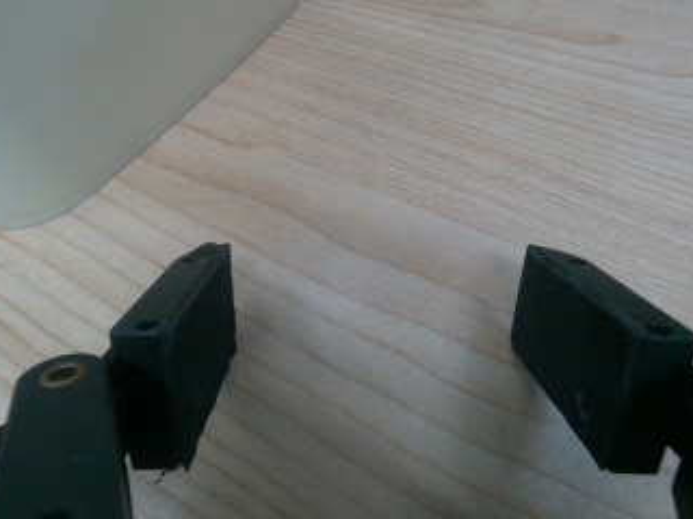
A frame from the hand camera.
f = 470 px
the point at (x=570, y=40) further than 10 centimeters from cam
yes
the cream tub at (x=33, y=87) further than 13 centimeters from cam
no
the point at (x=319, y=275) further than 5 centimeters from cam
yes
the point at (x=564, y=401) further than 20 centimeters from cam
no
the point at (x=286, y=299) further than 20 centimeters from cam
no
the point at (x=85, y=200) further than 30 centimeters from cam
no
